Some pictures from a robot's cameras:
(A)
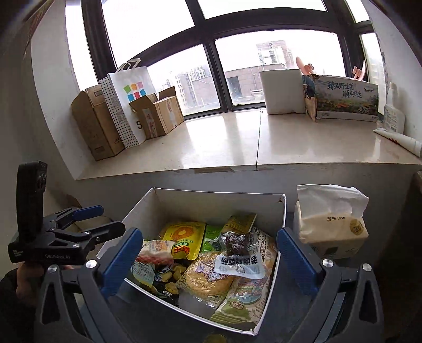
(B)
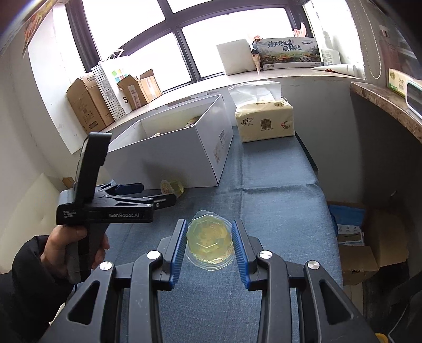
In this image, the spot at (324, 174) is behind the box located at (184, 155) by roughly 260 millimetres.
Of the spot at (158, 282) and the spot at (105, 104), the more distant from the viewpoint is the spot at (105, 104).
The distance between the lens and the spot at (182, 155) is 264 millimetres.
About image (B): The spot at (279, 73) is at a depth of 426 millimetres.
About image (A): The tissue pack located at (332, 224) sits 198 millimetres from the camera.
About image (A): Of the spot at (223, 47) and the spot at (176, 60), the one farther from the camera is the spot at (176, 60).
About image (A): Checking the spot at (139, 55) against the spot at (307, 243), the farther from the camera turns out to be the spot at (139, 55).
